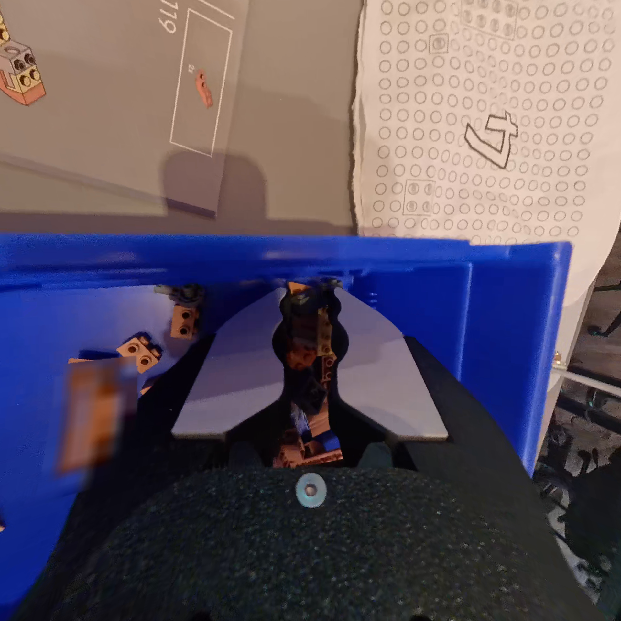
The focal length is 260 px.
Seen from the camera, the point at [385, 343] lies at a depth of 9.2 centimeters.
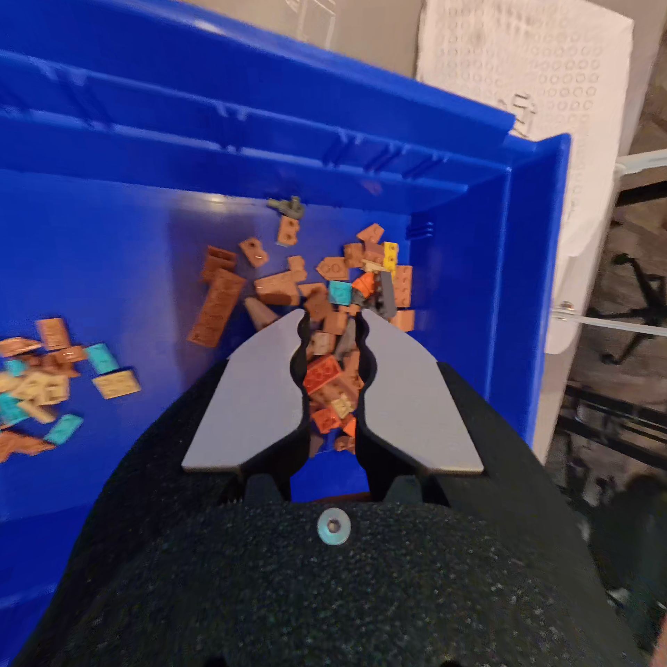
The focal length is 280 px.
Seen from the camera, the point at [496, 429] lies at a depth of 7.2 centimeters.
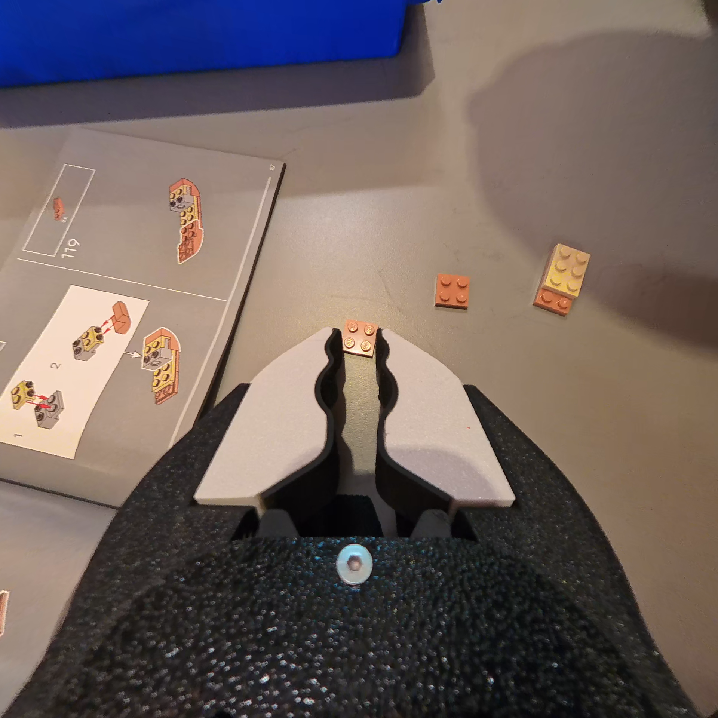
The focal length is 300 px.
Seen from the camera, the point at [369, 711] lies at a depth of 3.6 centimeters.
